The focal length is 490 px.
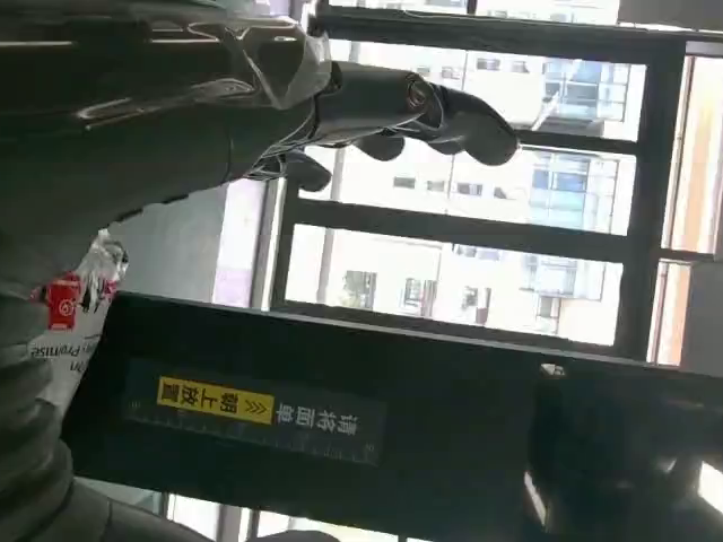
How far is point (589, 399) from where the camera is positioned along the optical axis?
0.307 metres

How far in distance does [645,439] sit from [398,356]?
17.1cm

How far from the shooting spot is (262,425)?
34.7 centimetres

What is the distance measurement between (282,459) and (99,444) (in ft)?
0.460

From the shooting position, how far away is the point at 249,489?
346 millimetres

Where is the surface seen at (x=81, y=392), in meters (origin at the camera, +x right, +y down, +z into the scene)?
(-0.208, 0.091, 0.374)

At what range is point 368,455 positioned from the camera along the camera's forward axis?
0.332 metres

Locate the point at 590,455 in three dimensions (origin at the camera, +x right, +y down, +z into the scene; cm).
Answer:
(15.0, 12.1, 30.5)

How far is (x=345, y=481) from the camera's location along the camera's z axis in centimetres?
33.4

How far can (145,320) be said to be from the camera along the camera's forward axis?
14.58 inches

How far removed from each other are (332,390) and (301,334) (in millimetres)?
45

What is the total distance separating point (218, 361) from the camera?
0.356 meters

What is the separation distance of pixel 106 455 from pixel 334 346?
19.0 cm

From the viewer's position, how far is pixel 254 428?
1.140ft
